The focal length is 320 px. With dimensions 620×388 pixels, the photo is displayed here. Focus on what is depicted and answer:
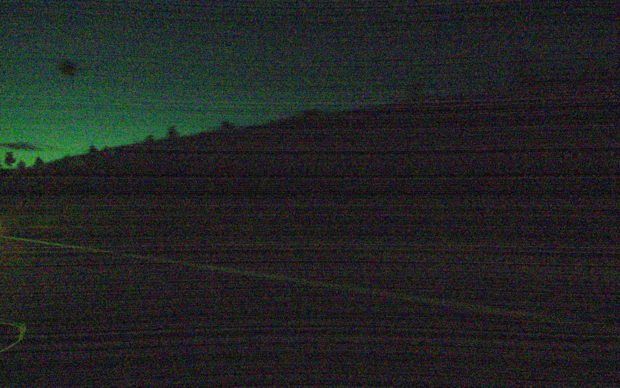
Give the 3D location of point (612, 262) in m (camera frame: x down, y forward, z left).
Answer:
(1.45, 7.13, -6.73)

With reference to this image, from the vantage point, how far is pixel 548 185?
1244 centimetres

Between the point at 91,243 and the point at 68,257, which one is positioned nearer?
the point at 68,257

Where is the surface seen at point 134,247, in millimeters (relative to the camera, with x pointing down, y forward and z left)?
(1669, 10415, 5629)

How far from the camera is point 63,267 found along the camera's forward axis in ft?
24.2

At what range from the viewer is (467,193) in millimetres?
13587

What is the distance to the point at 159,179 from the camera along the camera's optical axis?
93.8ft

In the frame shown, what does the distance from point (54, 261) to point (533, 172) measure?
16776mm

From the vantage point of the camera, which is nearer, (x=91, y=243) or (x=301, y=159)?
(x=91, y=243)

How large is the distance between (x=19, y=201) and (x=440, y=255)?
4701cm

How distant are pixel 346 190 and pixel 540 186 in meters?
8.27

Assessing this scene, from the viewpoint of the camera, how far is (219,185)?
928 inches

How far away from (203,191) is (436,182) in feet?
51.9

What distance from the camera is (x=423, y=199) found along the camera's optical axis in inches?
549

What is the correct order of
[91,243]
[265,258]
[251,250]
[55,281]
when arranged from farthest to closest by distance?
[91,243] > [251,250] > [265,258] > [55,281]

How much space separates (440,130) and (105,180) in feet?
99.6

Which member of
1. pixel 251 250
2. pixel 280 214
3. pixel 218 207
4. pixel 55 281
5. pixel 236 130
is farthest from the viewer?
pixel 236 130

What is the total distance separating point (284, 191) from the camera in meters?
18.9

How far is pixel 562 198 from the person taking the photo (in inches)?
453

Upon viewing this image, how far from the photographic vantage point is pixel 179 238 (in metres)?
13.3

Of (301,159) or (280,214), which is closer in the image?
(280,214)

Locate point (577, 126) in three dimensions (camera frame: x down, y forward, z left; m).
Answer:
(-3.10, 15.44, -12.84)

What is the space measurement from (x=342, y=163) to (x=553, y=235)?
11.5m
